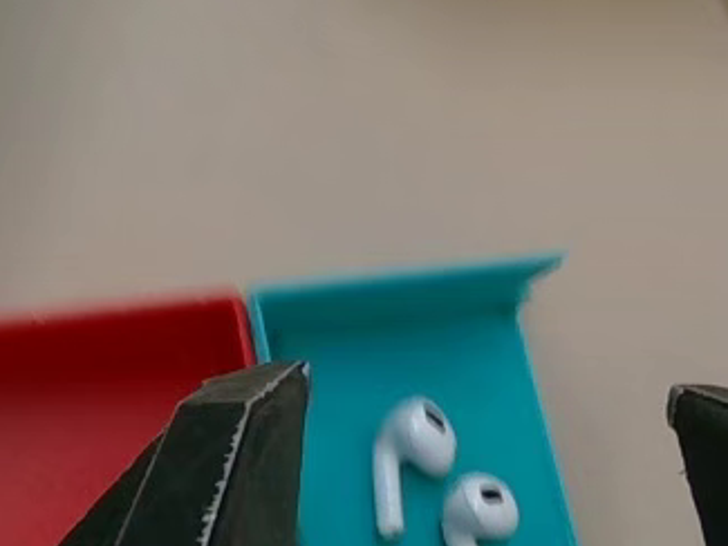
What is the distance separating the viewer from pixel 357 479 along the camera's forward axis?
0.188m

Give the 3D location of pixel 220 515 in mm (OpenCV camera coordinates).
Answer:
(-11, 18, 67)

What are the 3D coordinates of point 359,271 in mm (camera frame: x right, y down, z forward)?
(-1, 0, 217)

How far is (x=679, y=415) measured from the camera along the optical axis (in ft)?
0.324

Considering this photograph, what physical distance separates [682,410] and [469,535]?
9.8 cm

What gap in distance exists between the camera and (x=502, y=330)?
0.695ft

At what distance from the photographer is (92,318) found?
17.8cm

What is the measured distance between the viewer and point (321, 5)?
24.2 centimetres

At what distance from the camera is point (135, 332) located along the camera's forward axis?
0.183m

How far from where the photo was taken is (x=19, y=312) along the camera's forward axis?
0.188 metres

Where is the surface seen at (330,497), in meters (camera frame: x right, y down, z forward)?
(-0.007, 0.048, 0.186)

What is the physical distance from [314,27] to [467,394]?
106 mm

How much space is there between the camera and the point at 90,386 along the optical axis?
0.609 ft

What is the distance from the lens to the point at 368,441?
192mm
